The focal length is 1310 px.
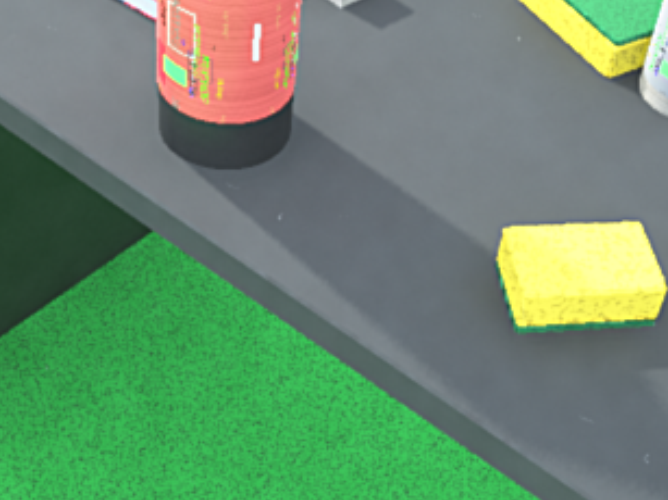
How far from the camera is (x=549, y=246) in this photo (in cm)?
78.3

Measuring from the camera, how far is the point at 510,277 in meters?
0.78

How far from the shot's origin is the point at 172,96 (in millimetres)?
832

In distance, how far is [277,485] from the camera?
1511 millimetres

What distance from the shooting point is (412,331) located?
77.4 centimetres

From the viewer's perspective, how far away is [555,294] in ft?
2.49

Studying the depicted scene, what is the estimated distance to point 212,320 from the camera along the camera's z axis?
167.5 centimetres

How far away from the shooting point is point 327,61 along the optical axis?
94.6 cm

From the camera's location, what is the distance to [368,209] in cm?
84.3
